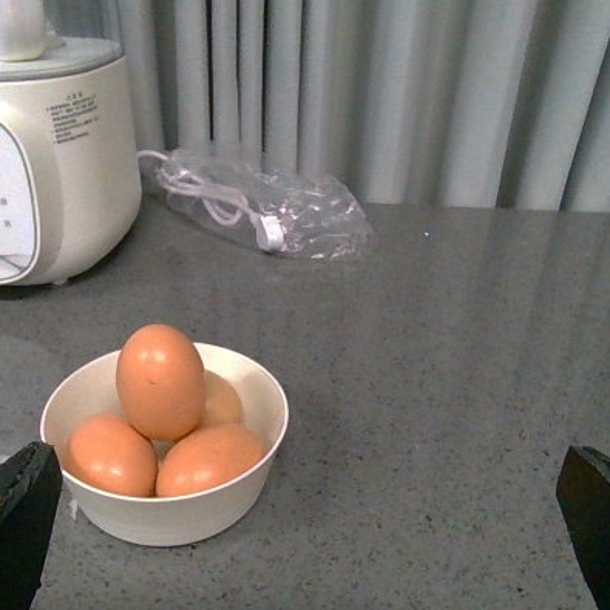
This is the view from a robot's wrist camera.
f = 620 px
Starting at the egg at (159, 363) in the picture, would you move down or up to reach the bowl at (170, 521)?
Answer: Down.
Is the bowl at (170, 521) located right or left of the gripper in the camera view?
Answer: Left.
From the camera's perspective, does the hand sit right or left of the egg?
Answer: Right.
